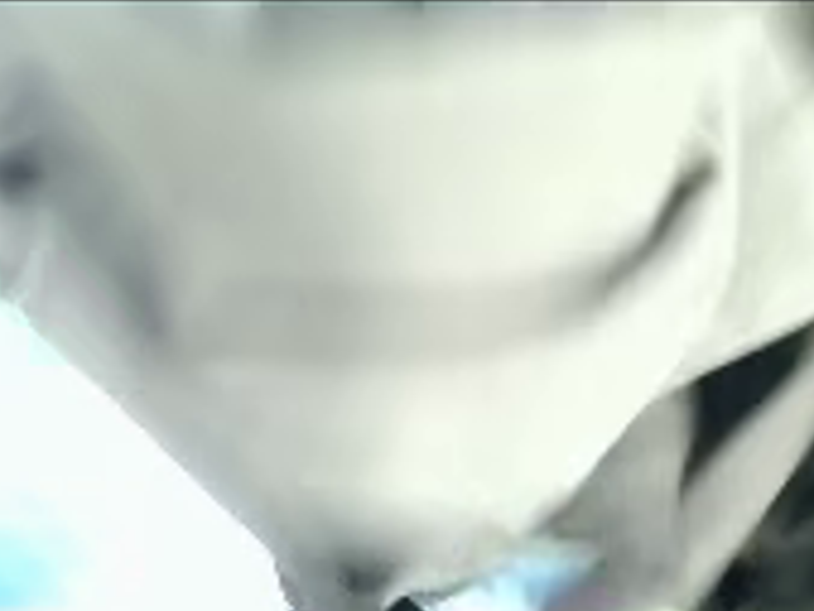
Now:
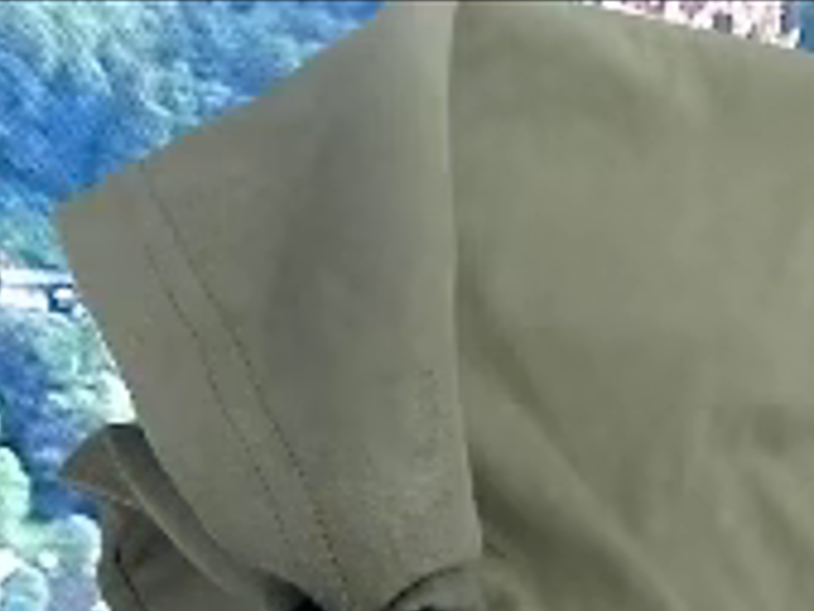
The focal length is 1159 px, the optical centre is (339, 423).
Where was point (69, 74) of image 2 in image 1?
out of view
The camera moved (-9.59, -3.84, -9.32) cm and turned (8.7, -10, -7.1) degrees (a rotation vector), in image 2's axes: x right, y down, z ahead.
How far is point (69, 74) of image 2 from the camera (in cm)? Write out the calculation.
In image 1: out of view, so can't triangulate
Estimated depth ≈ 25.7 cm
